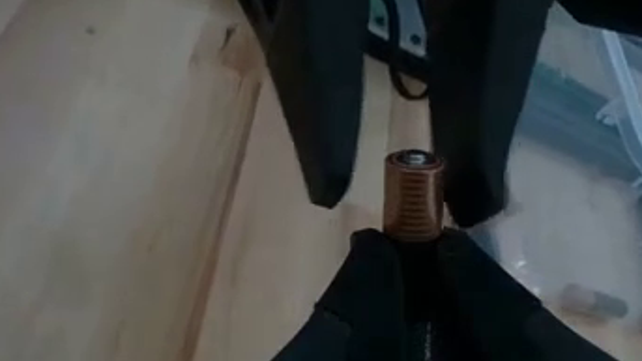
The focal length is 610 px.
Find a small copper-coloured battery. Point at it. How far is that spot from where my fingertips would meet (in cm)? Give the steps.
Where the fingertips would meet: pixel (402, 256), depth ≈ 10.9 cm
Small copper-coloured battery: pixel (416, 193), depth ≈ 9.9 cm
Ahead = object depth - fingertip depth = 9.9 - 10.9 = -1.0 cm
Right of the fingertips ≈ 0.1 cm
Down from the fingertips ≈ -1.2 cm
Straight-line distance = √(ahead² + right² + down²) = √((-1.0)² + 0.1² + (-1.2)²) = 1.6 cm
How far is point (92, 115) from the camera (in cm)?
30.8
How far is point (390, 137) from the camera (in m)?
0.411
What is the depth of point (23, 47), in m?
0.308
